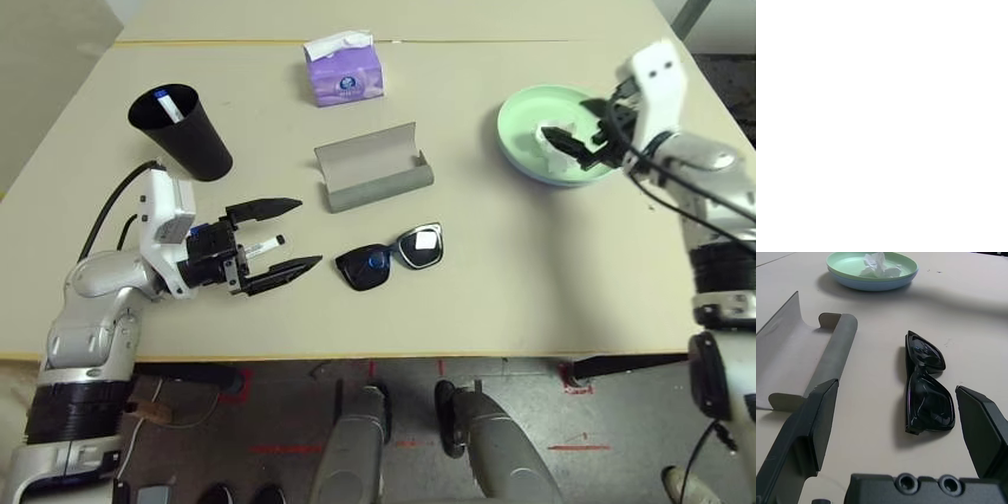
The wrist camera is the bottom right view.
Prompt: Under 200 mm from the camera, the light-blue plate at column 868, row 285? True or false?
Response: false

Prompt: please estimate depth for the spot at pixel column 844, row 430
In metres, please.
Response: 0.205 m

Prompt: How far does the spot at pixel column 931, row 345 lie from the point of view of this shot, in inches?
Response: 11.4 in

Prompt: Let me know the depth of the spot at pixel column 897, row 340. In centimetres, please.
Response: 31.3 cm

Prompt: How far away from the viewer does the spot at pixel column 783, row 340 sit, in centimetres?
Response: 27.3 cm

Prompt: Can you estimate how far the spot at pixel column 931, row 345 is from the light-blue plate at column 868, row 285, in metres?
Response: 0.204 m

